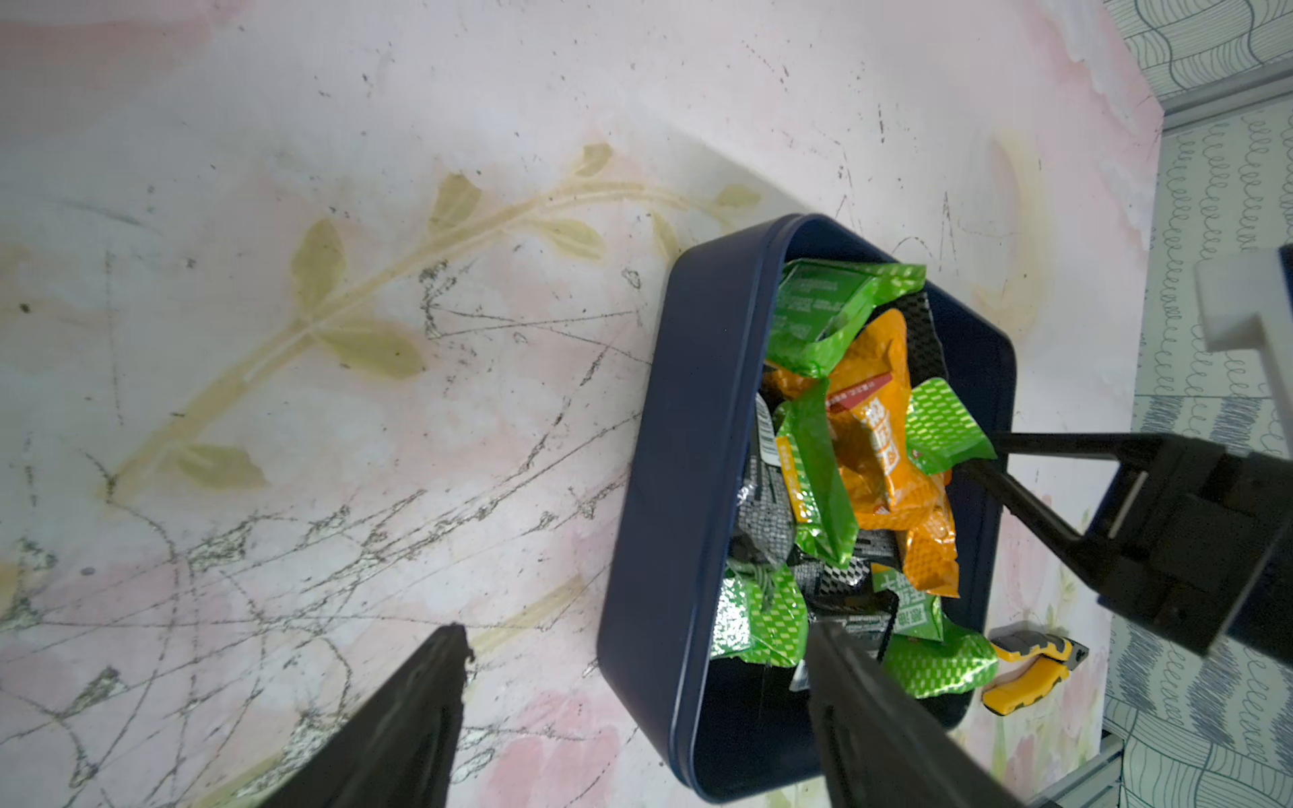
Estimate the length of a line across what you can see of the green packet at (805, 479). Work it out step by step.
Real span ≈ 1.8 cm
Endpoints: (786, 484), (839, 473)
Span in pixels = √((839 - 786)² + (484 - 473)²) = 54 px
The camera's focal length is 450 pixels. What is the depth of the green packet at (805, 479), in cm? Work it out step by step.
Distance = focal length · real span / span in pixels = 450 · 1.8 / 54 = 15.0 cm
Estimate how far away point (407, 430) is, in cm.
14.8
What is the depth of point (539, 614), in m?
0.173
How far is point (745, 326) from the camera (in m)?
0.146
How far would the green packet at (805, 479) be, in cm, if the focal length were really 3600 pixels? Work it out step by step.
Distance = focal length · real span / span in pixels = 3600 · 1.8 / 54 = 120.0 cm
